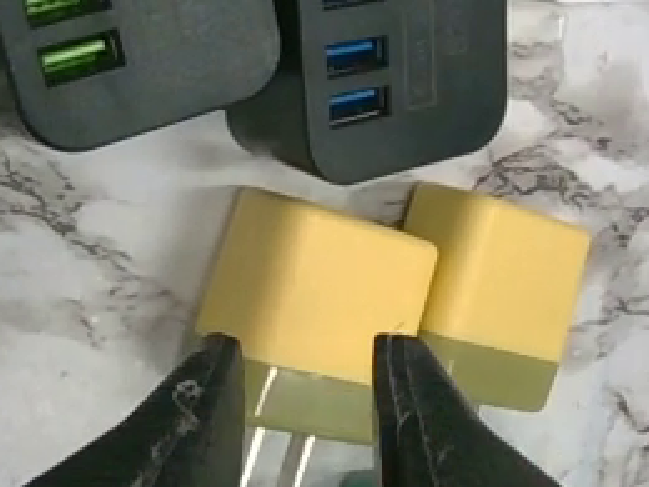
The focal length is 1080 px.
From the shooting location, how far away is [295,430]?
0.708ft

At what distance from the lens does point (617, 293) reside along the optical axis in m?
0.296

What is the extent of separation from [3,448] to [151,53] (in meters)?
0.085

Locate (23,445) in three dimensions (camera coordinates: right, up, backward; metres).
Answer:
(-0.058, -0.039, -0.213)

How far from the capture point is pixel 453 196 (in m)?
0.236

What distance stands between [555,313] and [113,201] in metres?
0.103

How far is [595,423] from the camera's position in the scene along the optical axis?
302 millimetres

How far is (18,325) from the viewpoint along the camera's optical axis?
0.208m

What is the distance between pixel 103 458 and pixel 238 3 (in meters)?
0.104

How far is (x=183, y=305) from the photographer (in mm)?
226

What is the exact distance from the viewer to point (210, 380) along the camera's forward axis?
123mm

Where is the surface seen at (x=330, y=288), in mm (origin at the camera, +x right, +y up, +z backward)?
(1, -9, -213)

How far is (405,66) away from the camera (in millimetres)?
204

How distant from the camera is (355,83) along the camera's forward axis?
199 millimetres

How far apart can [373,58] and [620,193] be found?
11.4cm

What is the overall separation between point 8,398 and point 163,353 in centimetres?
3.2

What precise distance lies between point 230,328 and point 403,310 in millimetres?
36

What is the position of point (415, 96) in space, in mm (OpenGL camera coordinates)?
(18, 28, -207)
